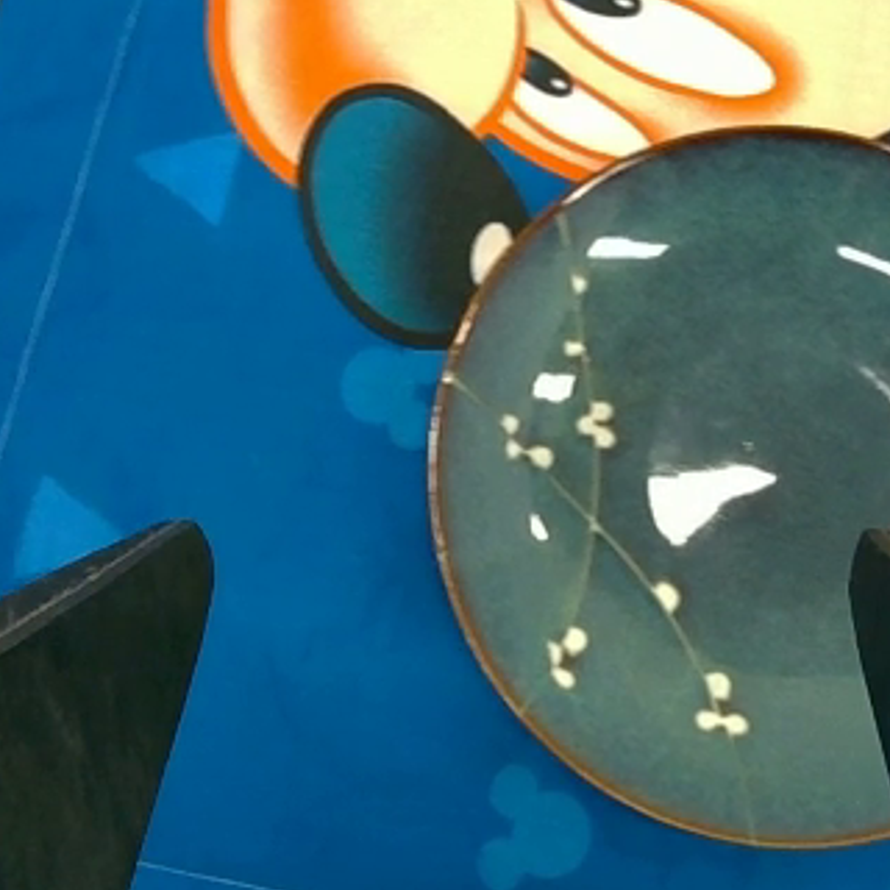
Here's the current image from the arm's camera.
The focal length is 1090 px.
How much lateral travel brings the tool tip in line with the plate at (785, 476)? Reply in plain English.
Around 72mm to the right.
How much approach distance remains between the fingertips and the plate? Reply in plain English.
Something like 121mm.
